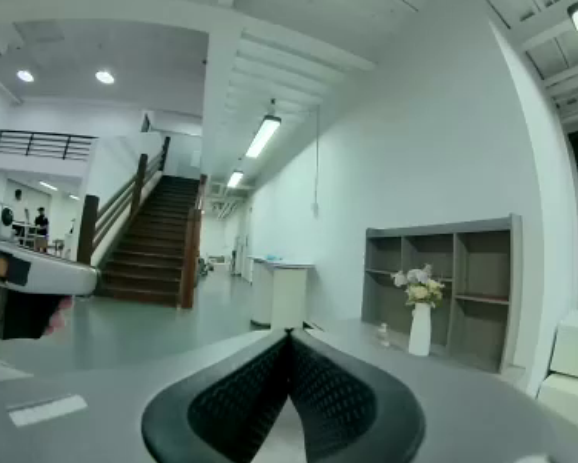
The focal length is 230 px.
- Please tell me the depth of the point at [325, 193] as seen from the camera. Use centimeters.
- around 227.1 cm
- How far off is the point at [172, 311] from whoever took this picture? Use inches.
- around 100.1 in
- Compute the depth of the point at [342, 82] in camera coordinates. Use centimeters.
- around 209.2 cm
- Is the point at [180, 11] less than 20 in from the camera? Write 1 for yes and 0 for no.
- 0
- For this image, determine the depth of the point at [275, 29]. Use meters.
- around 1.378 m
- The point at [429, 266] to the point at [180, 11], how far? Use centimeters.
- around 216.9 cm
